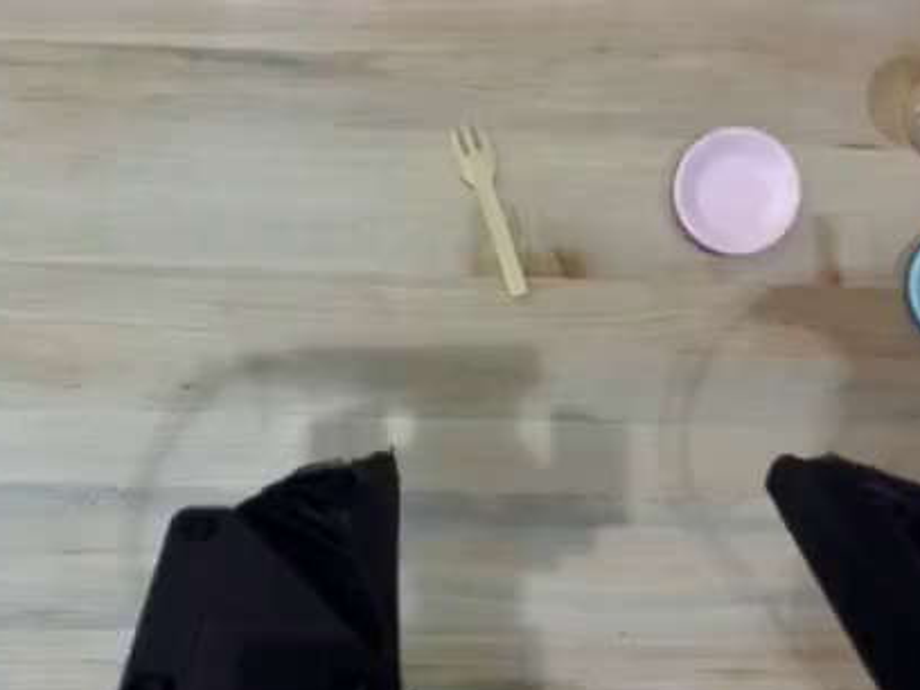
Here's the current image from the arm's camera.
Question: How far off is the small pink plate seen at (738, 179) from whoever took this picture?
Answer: Approximately 51.7 cm.

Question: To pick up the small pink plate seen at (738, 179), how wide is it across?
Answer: Approximately 7.8 cm.

